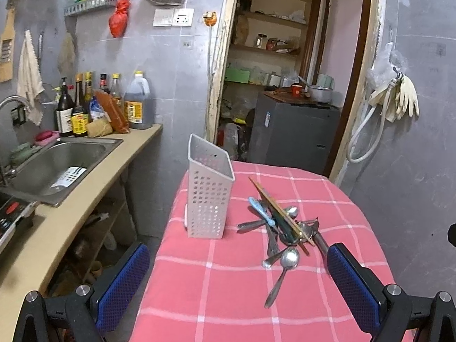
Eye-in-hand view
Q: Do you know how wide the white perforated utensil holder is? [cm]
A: Approximately 7.0 cm
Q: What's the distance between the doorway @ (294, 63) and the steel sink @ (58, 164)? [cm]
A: Approximately 222.4 cm
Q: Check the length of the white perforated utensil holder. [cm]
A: Approximately 18.6 cm
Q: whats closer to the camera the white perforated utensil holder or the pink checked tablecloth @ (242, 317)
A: The pink checked tablecloth
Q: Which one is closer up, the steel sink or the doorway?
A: The steel sink
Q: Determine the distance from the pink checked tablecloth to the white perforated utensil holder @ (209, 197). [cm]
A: Approximately 19.5 cm
